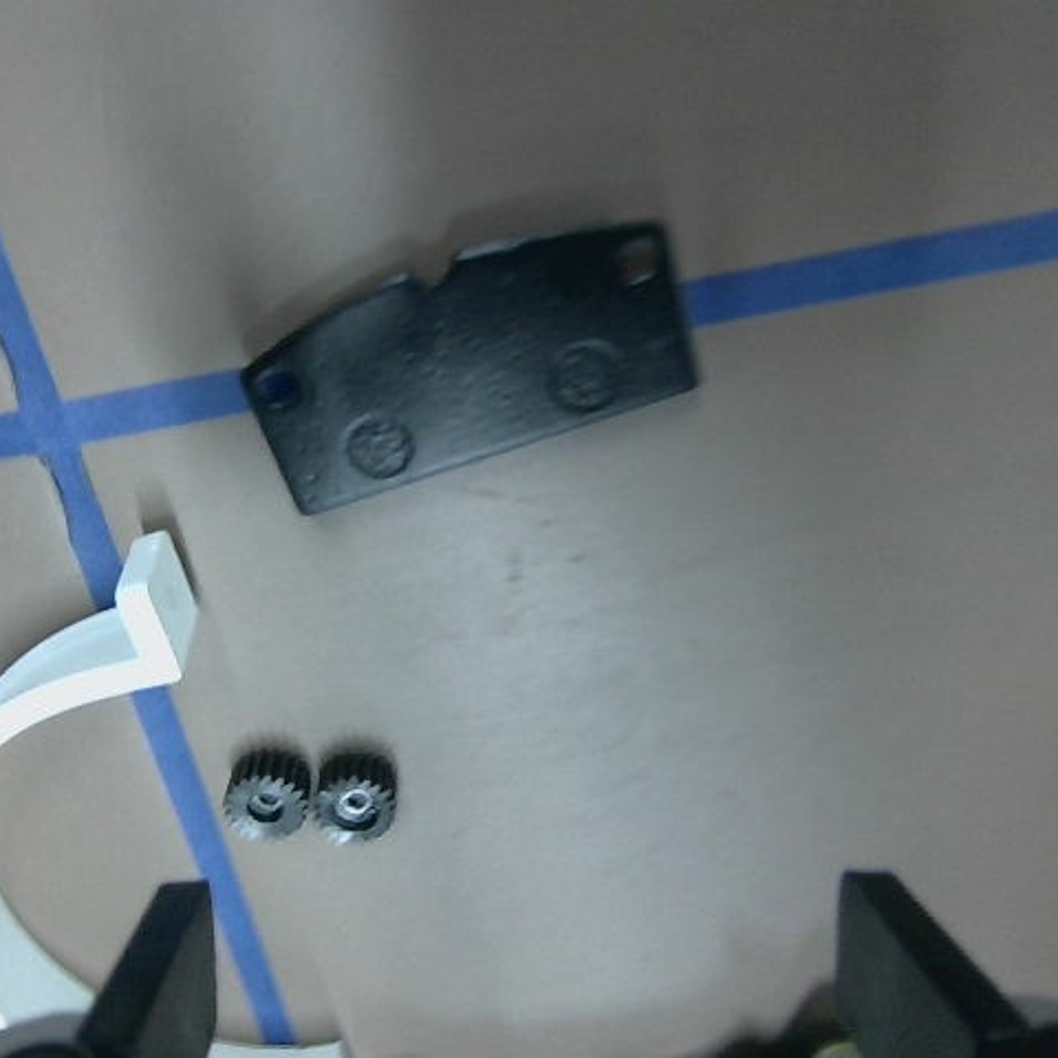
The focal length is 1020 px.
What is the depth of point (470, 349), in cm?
20.5
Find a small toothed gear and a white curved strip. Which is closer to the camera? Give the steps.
Small toothed gear: at (270, 783), depth ~ 25.4 cm
White curved strip: at (128, 649), depth ~ 22.8 cm
Comparison: 22.8 < 25.4
Closer: white curved strip
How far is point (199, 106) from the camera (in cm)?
19.5
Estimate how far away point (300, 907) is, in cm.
28.7
